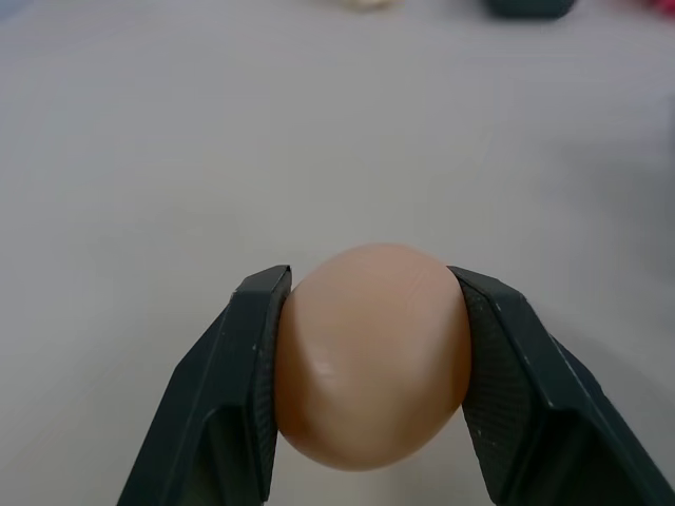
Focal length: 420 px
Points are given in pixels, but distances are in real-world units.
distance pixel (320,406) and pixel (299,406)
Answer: 0.4 cm
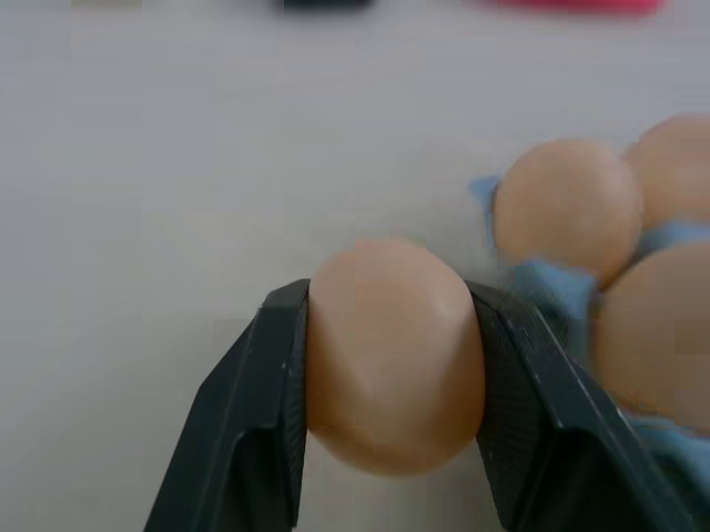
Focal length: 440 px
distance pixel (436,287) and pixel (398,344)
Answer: 1.4 cm
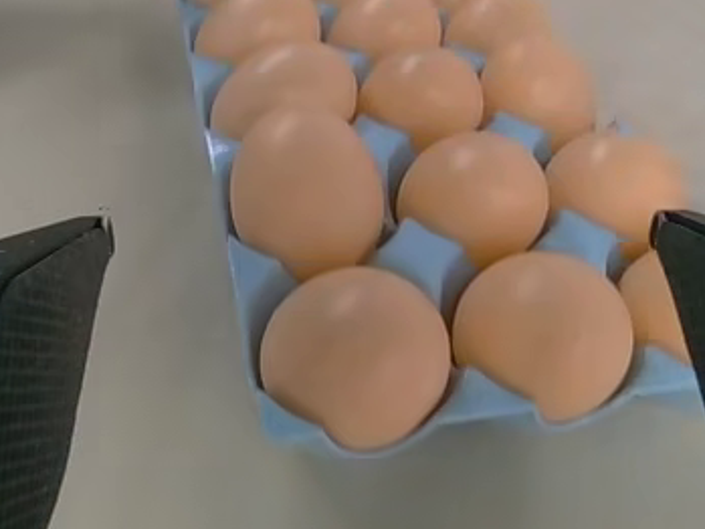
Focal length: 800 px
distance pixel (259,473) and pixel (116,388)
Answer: 4.3 cm
